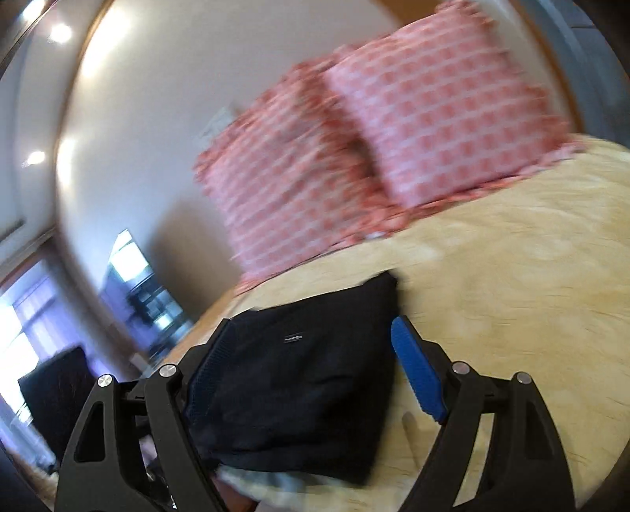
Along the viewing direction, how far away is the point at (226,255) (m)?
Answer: Around 0.865m.
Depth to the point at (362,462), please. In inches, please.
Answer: Around 4.4in.
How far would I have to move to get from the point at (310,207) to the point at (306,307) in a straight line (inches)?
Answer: Around 10.4in.
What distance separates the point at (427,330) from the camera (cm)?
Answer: Around 19.2cm.
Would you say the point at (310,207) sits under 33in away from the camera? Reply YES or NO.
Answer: YES.
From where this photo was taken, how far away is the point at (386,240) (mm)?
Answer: Around 411mm.
